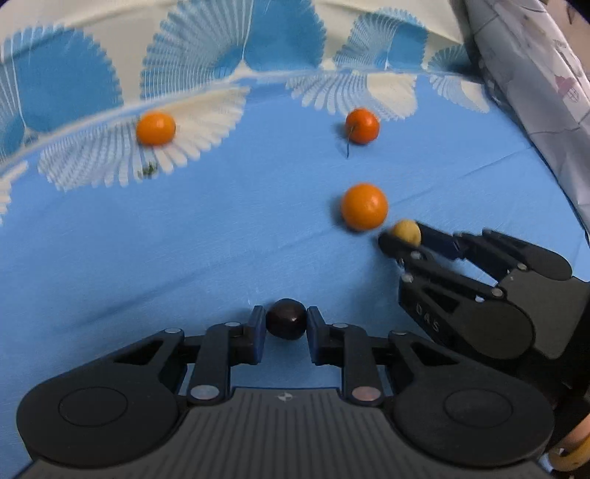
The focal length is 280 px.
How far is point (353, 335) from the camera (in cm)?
9.5
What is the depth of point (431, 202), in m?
0.24
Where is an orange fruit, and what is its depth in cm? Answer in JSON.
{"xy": [363, 206], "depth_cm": 19.9}
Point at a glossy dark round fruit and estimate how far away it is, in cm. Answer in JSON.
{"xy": [287, 315], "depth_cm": 14.1}
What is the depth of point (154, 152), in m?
0.23
